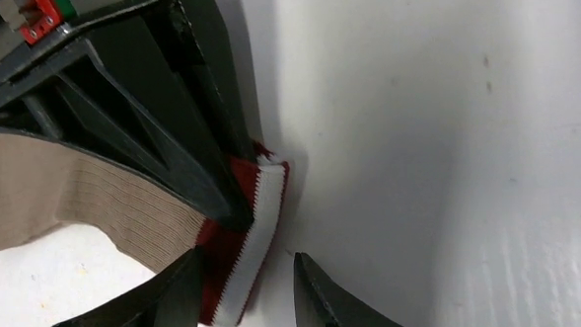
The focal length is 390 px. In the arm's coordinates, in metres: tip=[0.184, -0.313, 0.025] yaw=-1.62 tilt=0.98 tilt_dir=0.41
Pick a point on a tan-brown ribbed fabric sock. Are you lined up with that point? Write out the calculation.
Tan-brown ribbed fabric sock: pixel (19, 187)
Where the gripper would land if it went straight down: (249, 259)
Gap right in the picture ≈ -0.202 m
Gap up in the picture ≈ 0.030 m
Picture right, in the arm's axes = (cos(yaw), sin(yaw)) = (cos(-1.62), sin(-1.62)) = (-0.049, -0.999)
Picture up, in the arm's axes = (-sin(yaw), cos(yaw)) = (0.999, -0.049)
Move = gap right × picture right + gap up × picture up = -0.202 × (-0.049, -0.999) + 0.030 × (0.999, -0.049) = (0.040, 0.200) m
New position = tip + move = (0.184, -0.313) + (0.040, 0.200) = (0.224, -0.113) m
Length of the move = √(0.040² + 0.200²) = 0.204 m
Lined up (within 0.02 m)? 0.204 ≥ 0.02, so no
